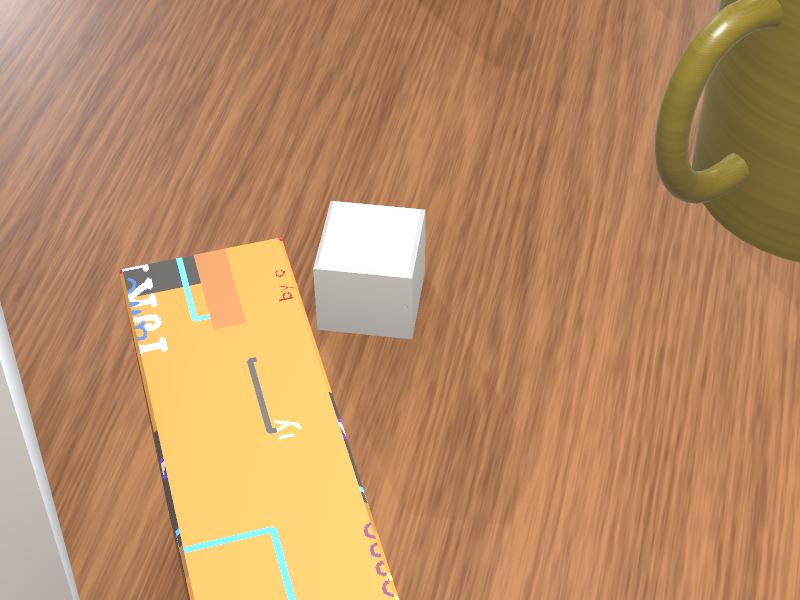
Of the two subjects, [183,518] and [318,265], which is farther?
[318,265]

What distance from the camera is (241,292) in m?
0.350

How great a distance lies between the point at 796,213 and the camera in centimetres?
47.4

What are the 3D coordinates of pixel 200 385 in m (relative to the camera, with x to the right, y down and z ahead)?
(-0.043, 0.019, 0.332)

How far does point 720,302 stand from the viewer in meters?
0.476

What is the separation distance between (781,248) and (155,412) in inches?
9.44

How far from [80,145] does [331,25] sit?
10.9 centimetres

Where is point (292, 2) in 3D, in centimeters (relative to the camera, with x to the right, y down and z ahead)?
(-4.1, -11.4, 58.5)

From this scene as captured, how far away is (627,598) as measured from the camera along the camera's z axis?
1.322ft

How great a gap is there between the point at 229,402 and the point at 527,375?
0.148 metres

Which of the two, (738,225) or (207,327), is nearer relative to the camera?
(207,327)

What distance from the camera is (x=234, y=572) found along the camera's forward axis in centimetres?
29.9

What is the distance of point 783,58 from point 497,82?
0.134m

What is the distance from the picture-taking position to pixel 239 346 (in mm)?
339

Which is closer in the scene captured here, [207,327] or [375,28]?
[207,327]

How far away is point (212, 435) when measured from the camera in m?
0.322

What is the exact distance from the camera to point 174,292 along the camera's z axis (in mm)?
351
